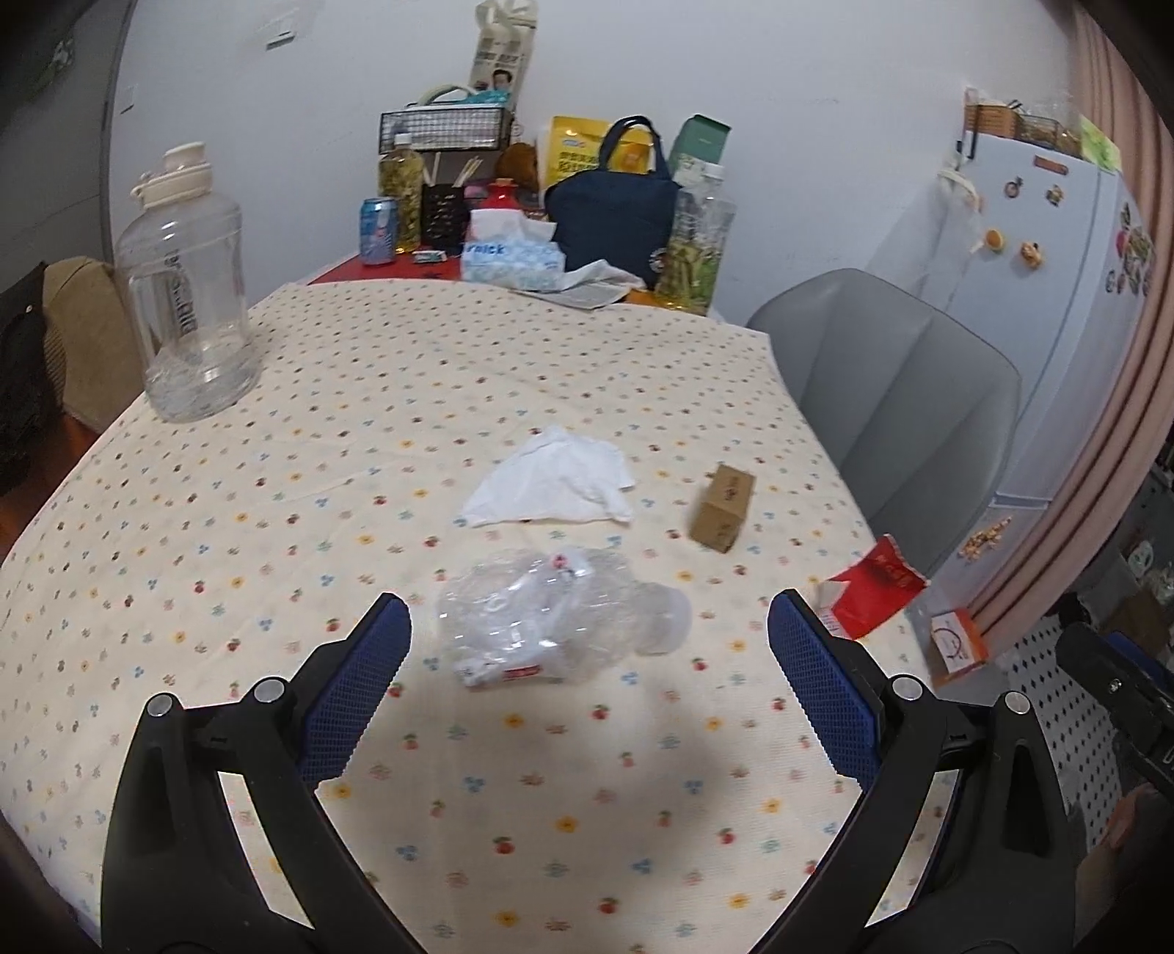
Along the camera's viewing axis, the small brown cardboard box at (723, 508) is 24.8 centimeters out.
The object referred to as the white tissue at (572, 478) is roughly 8.9 centimeters long.
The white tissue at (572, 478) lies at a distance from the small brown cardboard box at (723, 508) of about 9.0 centimeters.
